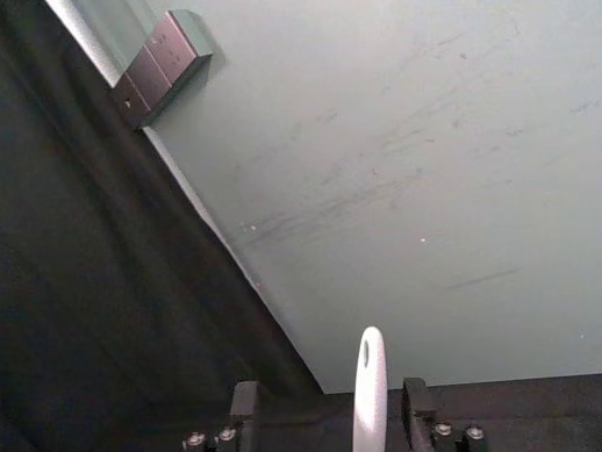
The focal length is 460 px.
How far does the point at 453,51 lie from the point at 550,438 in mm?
443

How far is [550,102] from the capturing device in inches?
21.04

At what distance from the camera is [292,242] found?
86.8cm

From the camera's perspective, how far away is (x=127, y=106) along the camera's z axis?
89.0 centimetres

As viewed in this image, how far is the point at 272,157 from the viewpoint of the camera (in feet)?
2.622

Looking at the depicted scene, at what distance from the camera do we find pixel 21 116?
33.42 inches

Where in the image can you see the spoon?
(366, 408)

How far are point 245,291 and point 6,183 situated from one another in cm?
48.7

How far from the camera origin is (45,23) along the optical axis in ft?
2.892

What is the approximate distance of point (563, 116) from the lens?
53.4cm

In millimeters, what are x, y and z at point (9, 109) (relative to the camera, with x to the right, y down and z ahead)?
(-540, -216, 840)

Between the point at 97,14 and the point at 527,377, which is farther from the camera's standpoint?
the point at 97,14

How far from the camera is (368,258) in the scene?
2.576ft

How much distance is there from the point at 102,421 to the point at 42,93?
635 millimetres

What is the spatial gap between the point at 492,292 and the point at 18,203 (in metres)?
0.831

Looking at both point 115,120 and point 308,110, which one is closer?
point 308,110

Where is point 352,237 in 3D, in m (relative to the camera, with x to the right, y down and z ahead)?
(0.088, 0.020, 0.783)

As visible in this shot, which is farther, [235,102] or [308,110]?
[235,102]
